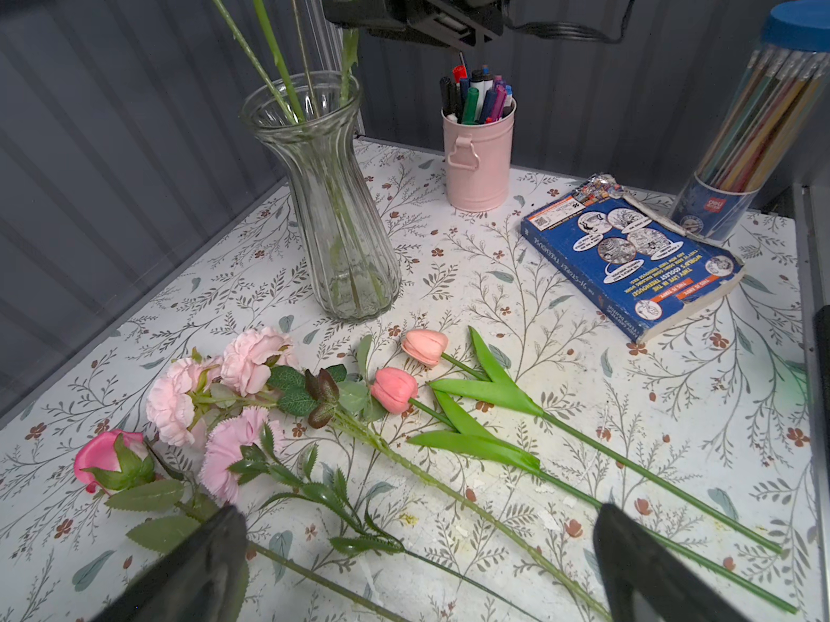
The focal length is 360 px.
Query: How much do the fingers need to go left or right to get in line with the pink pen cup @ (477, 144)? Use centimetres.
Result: 7.6 cm to the right
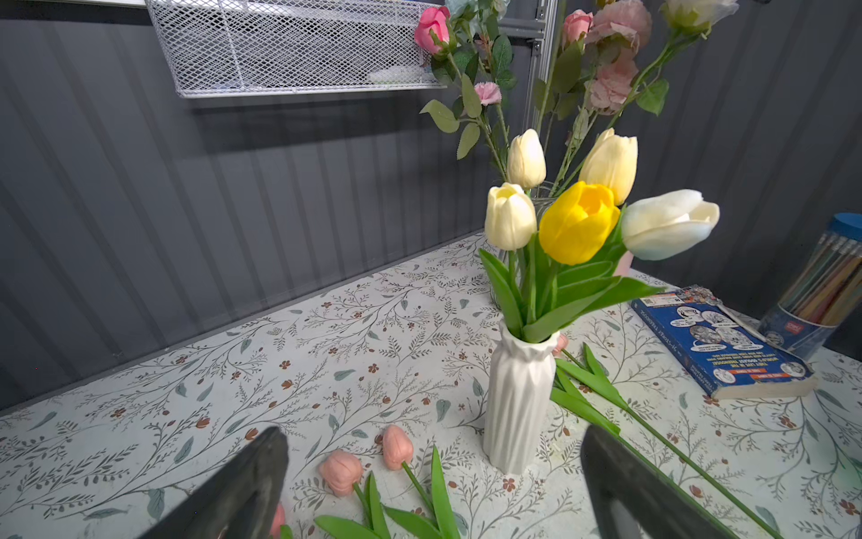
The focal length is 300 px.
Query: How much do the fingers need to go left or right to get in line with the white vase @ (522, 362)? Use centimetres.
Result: 8.0 cm to the right
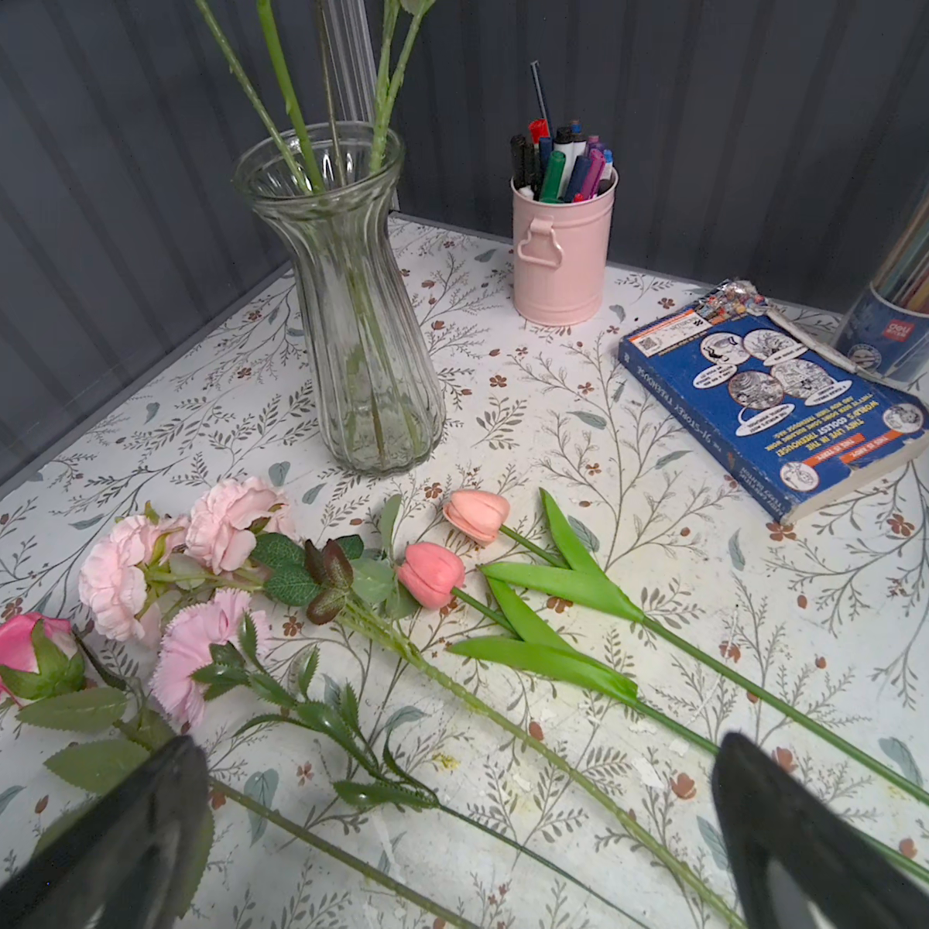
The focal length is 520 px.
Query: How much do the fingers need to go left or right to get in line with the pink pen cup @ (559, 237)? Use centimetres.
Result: 9.2 cm to the right
